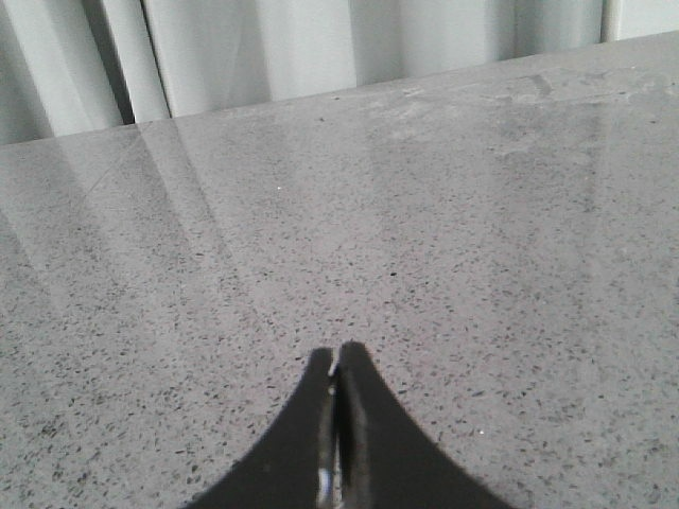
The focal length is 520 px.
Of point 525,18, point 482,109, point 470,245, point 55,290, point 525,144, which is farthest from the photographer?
point 525,18

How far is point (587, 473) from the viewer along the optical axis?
16.2 cm

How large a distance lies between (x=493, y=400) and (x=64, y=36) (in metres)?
0.602

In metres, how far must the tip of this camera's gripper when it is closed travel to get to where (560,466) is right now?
0.092

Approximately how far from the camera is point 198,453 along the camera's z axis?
192 millimetres

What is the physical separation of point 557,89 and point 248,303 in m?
0.386

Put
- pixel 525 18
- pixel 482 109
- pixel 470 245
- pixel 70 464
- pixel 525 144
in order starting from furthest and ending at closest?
pixel 525 18
pixel 482 109
pixel 525 144
pixel 470 245
pixel 70 464

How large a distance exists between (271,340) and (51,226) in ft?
0.826

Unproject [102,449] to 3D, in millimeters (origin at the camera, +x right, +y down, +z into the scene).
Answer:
(-89, 79, 200)

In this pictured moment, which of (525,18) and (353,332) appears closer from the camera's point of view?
(353,332)

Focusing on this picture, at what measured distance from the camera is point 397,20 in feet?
2.057

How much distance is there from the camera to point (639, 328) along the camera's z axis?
0.212 m

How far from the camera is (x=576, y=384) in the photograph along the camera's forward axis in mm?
192

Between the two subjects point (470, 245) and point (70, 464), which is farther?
point (470, 245)

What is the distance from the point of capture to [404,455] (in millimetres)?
72

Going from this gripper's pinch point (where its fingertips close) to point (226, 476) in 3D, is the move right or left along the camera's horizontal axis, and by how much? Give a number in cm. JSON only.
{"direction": "left", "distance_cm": 1.7}

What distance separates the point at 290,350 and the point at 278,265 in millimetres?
75

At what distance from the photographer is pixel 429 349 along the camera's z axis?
220 millimetres

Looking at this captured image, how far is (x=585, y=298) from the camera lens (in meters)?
0.232

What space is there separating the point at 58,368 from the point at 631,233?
290mm

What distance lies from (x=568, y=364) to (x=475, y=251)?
0.089 meters

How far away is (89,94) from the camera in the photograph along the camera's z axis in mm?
618

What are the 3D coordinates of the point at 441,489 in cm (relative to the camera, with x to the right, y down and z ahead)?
(1.3, 3.0, 6.3)

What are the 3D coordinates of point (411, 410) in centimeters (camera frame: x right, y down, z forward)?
(2.8, 6.2, 19.3)

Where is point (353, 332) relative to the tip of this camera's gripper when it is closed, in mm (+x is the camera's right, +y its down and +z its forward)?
(5, 9, 120)

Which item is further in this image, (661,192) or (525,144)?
(525,144)

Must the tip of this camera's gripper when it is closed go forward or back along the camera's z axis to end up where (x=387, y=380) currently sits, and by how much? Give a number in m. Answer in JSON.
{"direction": "forward", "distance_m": 0.092}
